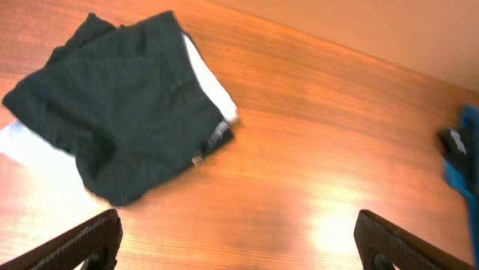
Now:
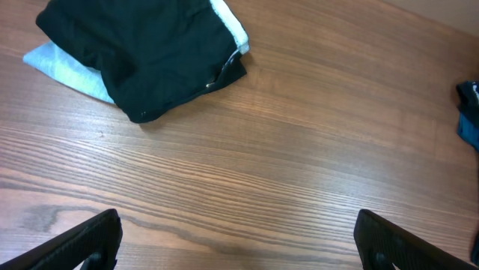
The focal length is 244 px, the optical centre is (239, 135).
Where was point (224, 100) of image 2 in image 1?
[212, 169]
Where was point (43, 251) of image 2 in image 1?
on the gripper
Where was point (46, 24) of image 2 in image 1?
[15, 105]
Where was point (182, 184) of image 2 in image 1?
[169, 266]
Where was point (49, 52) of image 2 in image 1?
[16, 132]
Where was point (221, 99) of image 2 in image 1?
[209, 167]
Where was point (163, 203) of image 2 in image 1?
out of view
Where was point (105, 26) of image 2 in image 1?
[81, 105]
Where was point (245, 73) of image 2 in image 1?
[232, 136]
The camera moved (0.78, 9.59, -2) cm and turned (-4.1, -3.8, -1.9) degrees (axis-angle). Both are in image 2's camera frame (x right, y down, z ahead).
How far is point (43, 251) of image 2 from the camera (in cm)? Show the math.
In image 1: it moves with the camera, so can't triangulate
Depth ≈ 6.2 cm
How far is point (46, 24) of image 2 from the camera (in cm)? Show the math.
In image 1: (15, 105)
Lens distortion: small
Without the rotation = (15, 105) rotated by (4.1, 3.8, 1.9) degrees = (42, 82)
Disparity in y = 82 − 24 = 58 px
Pixels from centre = 82 − 135 = -53 px
Depth = (focal length × move down − pixels from centre × move ahead) ÷ disparity = (244 × 9.59 − (-53) × (-2)) ÷ 58 = (2339.96 − 106) ÷ 58 = 2233.96 ÷ 58 = 38.5 cm
